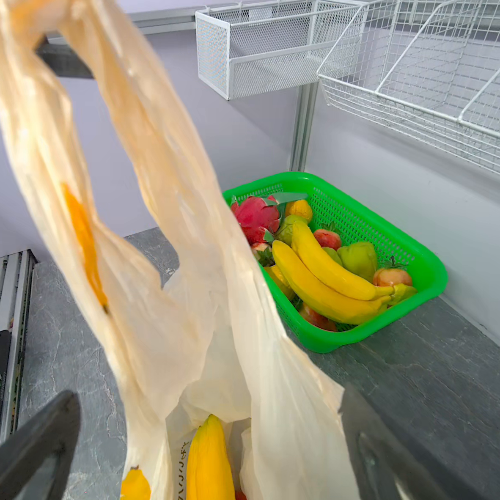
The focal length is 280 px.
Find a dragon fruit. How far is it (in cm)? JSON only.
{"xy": [257, 212], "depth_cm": 55.9}
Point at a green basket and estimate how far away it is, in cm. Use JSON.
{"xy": [361, 226], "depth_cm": 54.2}
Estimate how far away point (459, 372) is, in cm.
41.6
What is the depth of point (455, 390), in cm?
39.9
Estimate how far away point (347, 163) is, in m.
0.662
